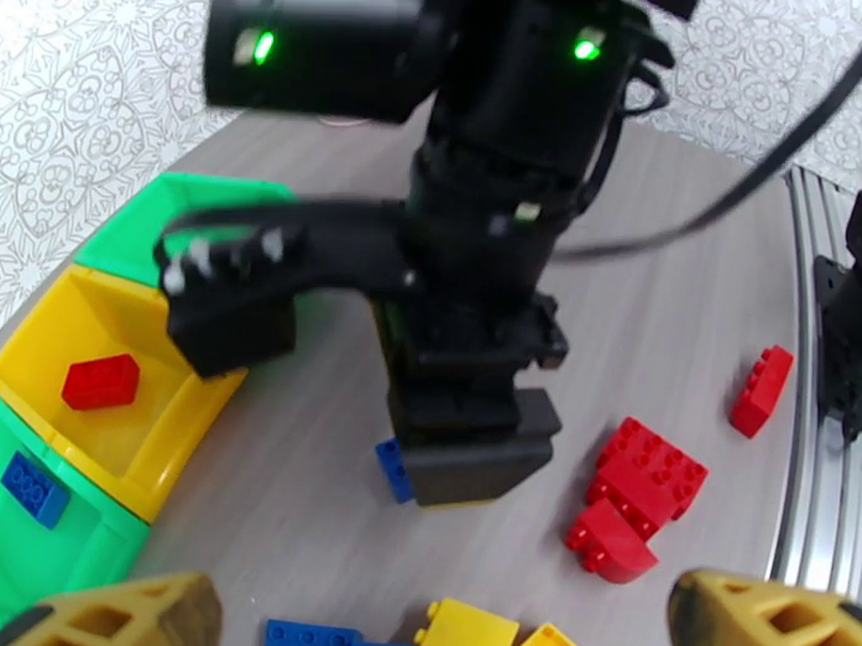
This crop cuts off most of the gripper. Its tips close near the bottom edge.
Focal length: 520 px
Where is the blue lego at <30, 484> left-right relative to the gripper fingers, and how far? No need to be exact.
About 29 centimeters left, I think.

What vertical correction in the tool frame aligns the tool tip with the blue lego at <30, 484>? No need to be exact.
Go 12 centimeters down.

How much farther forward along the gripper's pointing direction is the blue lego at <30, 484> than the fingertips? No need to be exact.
Something like 15 centimeters.

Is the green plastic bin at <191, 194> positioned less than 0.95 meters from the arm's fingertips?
Yes.

